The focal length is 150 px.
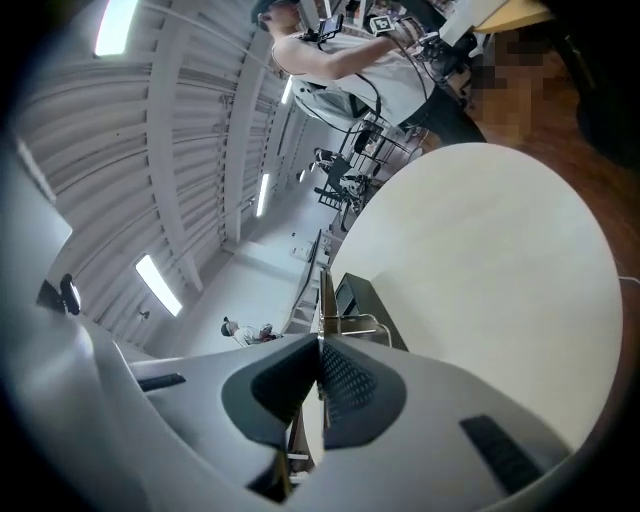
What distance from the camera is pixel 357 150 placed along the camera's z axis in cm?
212.0

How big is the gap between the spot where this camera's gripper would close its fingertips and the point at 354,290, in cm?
23.8

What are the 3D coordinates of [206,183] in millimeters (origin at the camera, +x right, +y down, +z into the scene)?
(-1954, -1213, 2111)

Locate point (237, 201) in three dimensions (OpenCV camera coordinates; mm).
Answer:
(-1758, -1118, 2911)

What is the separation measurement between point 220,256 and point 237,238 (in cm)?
63.1

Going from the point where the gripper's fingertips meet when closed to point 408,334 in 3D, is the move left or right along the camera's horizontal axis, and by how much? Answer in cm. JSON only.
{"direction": "right", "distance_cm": 15.6}

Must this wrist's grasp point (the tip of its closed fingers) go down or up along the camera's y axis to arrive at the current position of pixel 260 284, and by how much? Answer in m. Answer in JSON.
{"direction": "down", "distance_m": 0.695}

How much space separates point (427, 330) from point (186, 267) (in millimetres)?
3048

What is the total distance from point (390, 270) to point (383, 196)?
32.0 centimetres

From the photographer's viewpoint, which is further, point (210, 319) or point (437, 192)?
point (210, 319)

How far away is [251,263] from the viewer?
12.229 ft

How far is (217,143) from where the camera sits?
1.879 meters

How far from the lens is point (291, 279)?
12.881 feet

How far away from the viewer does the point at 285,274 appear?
3.853 meters

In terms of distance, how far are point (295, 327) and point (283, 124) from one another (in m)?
5.103

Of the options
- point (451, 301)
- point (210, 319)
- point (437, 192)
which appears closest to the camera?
point (451, 301)

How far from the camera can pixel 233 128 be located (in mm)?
1938

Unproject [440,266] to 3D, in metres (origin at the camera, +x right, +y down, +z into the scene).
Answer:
(0.193, 0.021, 0.202)

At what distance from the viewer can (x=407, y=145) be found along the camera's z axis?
71.54 inches

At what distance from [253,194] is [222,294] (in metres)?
2.865

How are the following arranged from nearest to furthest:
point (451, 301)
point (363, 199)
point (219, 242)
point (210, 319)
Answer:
point (451, 301), point (363, 199), point (210, 319), point (219, 242)

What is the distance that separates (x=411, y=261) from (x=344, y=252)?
484 millimetres

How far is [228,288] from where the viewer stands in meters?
3.001

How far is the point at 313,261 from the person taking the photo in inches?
77.58

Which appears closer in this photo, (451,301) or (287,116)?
(451,301)

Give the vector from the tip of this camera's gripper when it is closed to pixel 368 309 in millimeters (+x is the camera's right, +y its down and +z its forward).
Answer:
(103, 57, 170)
